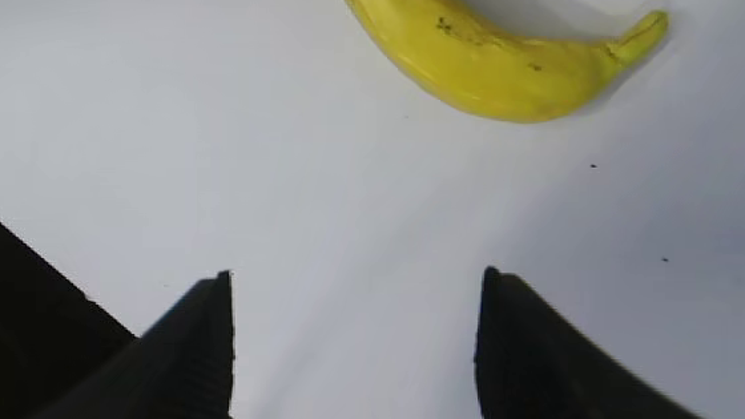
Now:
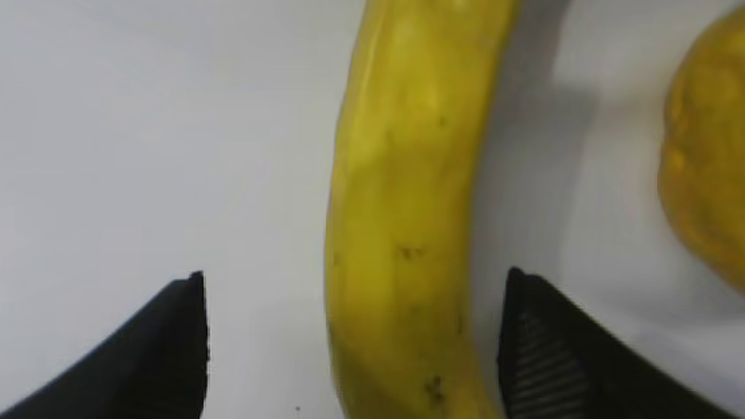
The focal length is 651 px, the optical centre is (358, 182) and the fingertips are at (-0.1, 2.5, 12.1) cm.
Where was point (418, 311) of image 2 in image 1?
out of view
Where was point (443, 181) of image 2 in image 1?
out of view
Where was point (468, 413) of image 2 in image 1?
[472, 26]
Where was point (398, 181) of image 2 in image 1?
out of view
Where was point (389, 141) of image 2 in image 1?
out of view
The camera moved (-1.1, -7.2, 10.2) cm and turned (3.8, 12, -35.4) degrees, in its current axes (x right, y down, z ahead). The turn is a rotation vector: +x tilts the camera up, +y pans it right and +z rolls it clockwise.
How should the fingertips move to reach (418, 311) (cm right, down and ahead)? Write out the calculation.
In image 1: out of view, so can't triangulate
Depth ≈ 13.7 cm
Right of the camera = (x - centre x) · depth / focal length = (418 - 358) · 13.7 / 651 = 1.3 cm
Down from the camera = (y - centre y) · depth / focal length = (311 - 182) · 13.7 / 651 = 2.7 cm
Offset = (right, down, depth) - fingertips = (1.3, 2.7, 13.7) - (-0.1, 2.5, 12.1) = (1.4, 0.2, 1.6) cm
Is that point where the fingertips would close? maybe
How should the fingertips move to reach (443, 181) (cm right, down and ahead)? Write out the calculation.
In image 1: out of view, so can't triangulate
Depth ≈ 13.6 cm
Right of the camera = (x - centre x) · depth / focal length = (443 - 358) · 13.6 / 651 = 1.8 cm
Down from the camera = (y - centre y) · depth / focal length = (181 - 182) · 13.6 / 651 = 0.0 cm
Offset = (right, down, depth) - fingertips = (1.8, 0.0, 13.6) - (-0.1, 2.5, 12.1) = (1.9, -2.5, 1.5) cm
Is that point where the fingertips would close? no
